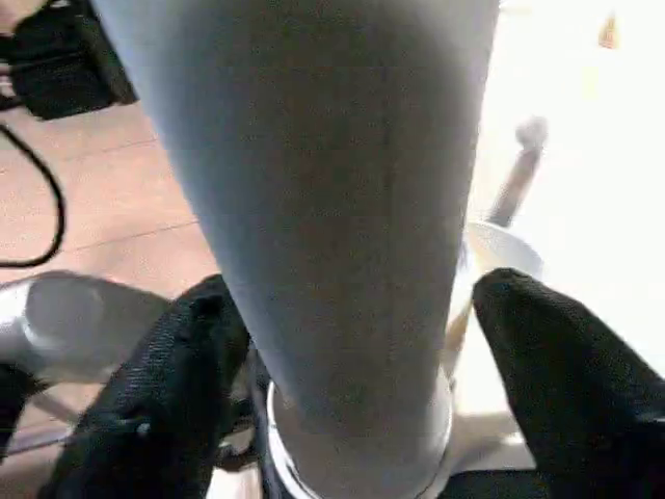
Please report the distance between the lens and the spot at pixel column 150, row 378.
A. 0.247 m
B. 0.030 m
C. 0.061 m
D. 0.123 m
C
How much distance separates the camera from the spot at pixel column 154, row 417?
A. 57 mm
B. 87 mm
A
